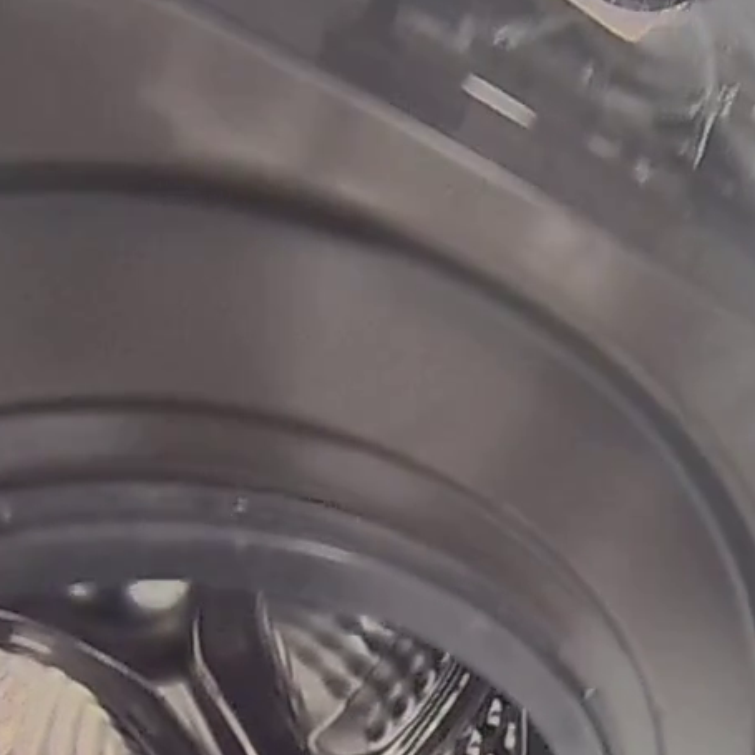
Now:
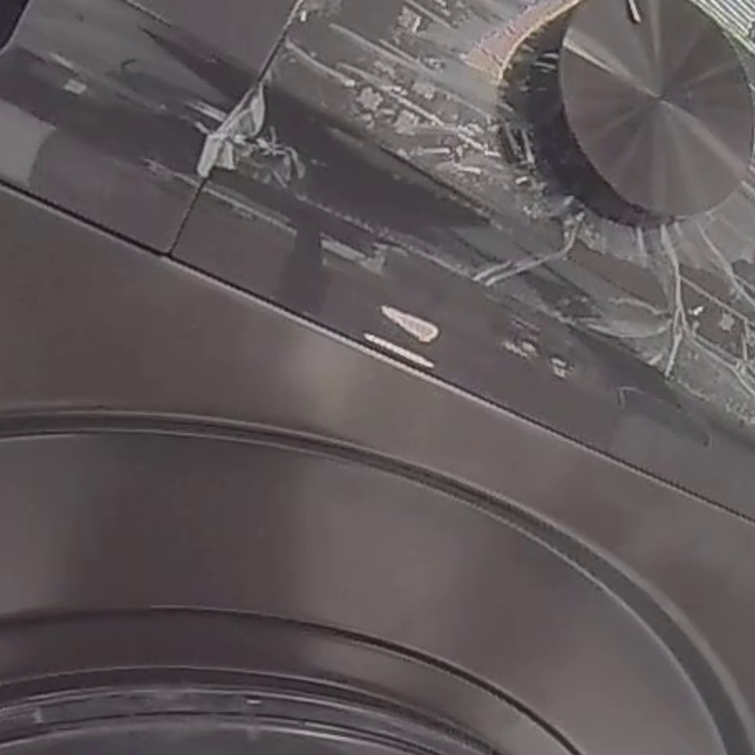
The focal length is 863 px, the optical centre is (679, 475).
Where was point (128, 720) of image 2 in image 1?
[104, 524]
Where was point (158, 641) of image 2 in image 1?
[141, 434]
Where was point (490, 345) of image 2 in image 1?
[509, 117]
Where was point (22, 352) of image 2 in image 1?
[6, 96]
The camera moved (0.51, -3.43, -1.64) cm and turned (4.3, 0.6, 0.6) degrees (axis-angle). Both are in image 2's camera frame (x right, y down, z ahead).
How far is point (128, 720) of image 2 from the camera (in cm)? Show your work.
In image 1: (104, 524)
Lens distortion: too large to triangulate
Estimated depth ~ 17.9 cm
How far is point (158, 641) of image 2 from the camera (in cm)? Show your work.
In image 1: (141, 434)
Lens distortion: too large to triangulate
Estimated depth ~ 18.4 cm
